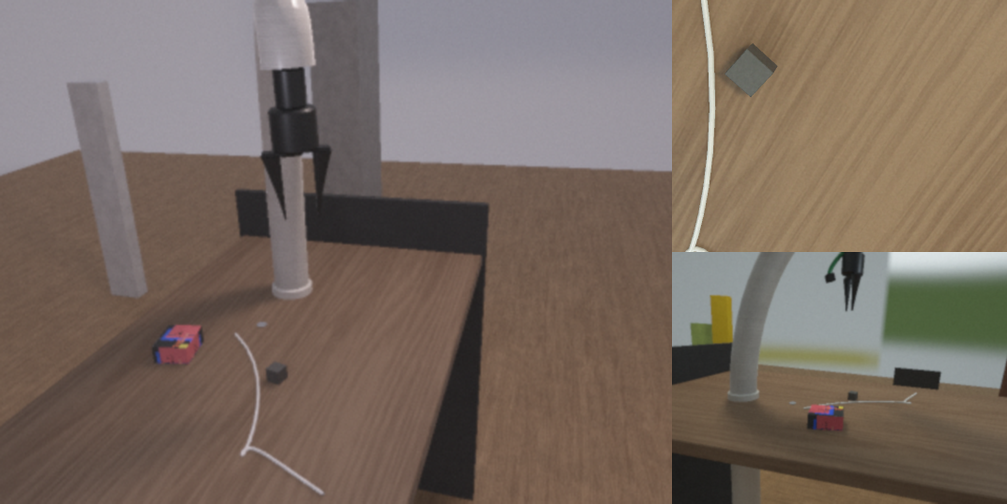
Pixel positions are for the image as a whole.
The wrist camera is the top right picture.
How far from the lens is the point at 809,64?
0.371 metres

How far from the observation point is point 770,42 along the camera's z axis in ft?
1.198

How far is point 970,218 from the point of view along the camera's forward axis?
1.367 ft

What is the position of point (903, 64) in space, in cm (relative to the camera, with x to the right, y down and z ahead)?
(5.1, -4.9, 37.1)

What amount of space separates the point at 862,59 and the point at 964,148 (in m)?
0.115

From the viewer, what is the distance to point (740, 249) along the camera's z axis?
42.5cm

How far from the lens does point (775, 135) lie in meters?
0.390

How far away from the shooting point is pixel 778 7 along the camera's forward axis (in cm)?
35.6

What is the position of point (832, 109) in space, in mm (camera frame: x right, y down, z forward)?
(-6, -13, 383)

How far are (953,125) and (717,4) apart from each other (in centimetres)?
21.2

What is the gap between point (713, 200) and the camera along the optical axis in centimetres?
40.9

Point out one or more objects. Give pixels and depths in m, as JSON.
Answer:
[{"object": "block", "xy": [751, 70], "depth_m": 0.345}]

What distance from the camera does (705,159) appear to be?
0.397m
